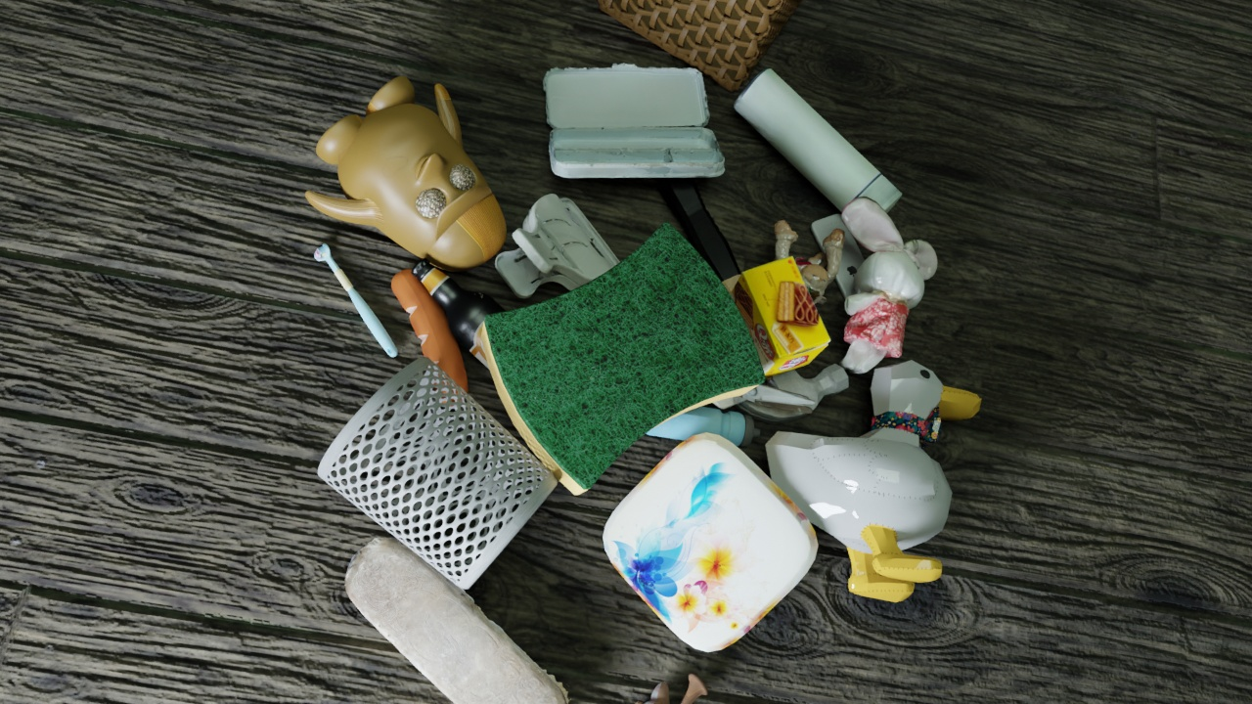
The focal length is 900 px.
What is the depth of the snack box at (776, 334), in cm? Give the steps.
Edges: (757, 266), (802, 367)
True size: about 12.1 cm
Apparent size = sqrt((802 - 757)^2 + (367 - 266)^2) = 111 px
Depth = focal length * true size / apparent size = 900 * 12.1 / 111 = 98.1 cm
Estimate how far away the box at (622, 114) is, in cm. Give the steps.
Edges: (547, 119), (709, 118)
True size: about 19.8 cm
Apparent size = sqrt((709 - 547)^2 + (119 - 118)^2) = 162 px
Depth = focal length * true size / apparent size = 900 * 19.8 / 162 = 110.0 cm
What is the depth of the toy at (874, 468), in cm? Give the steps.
Edges: (800, 510), (978, 396)
True size: about 22.8 cm
Apparent size = sqrt((978 - 800)^2 + (510 - 396)^2) = 211 px
Depth = focal length * true size / apparent size = 900 * 22.8 / 211 = 97.3 cm
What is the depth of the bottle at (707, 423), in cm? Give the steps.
Edges: (646, 432), (751, 441)
True size: about 11.7 cm
Apparent size = sqrt((751 - 646)^2 + (441 - 432)^2) = 105 px
Depth = focal length * true size / apparent size = 900 * 11.7 / 105 = 100.3 cm
